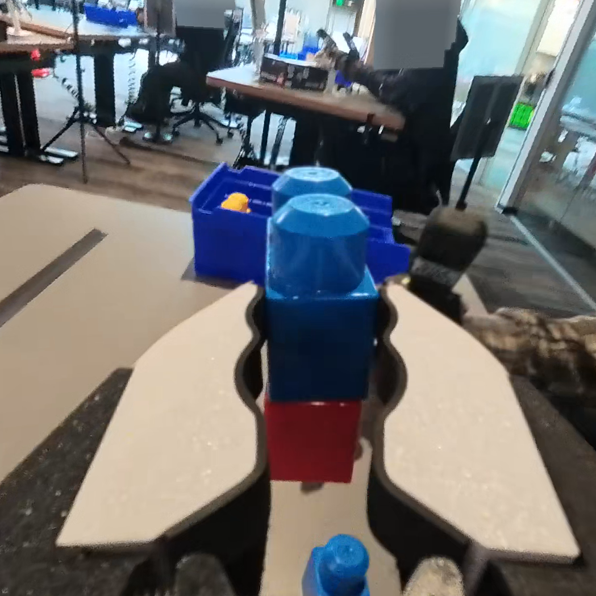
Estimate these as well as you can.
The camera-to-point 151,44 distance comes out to 407.4cm.
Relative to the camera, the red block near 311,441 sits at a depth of 14.8cm.
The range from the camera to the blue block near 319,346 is 13.3cm.
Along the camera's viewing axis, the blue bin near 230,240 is 59.4cm out.
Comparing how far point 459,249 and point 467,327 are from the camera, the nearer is point 459,249.
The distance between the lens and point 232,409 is 8.3cm.
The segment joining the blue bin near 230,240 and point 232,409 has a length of 52.3cm.
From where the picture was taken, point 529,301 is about 253.0cm away.
